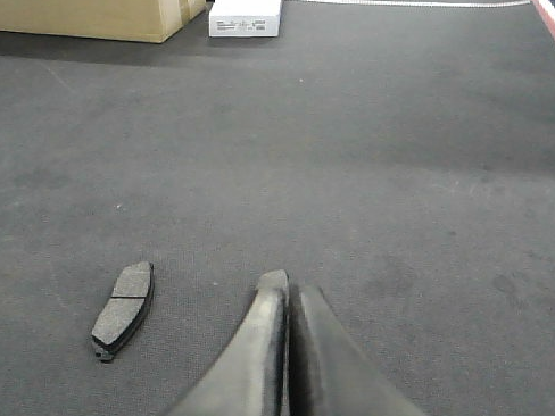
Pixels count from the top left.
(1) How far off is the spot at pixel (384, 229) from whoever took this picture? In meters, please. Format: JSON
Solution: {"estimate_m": 0.599}
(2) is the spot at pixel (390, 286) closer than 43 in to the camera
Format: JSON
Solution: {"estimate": true}
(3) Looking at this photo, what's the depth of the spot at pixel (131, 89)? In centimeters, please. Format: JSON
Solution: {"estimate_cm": 91.7}
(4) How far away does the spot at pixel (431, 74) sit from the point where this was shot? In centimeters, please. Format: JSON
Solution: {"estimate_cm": 93.9}
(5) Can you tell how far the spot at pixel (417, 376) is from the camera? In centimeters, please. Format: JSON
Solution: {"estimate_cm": 44.6}
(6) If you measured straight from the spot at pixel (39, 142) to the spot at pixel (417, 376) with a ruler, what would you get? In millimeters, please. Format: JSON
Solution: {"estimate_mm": 588}
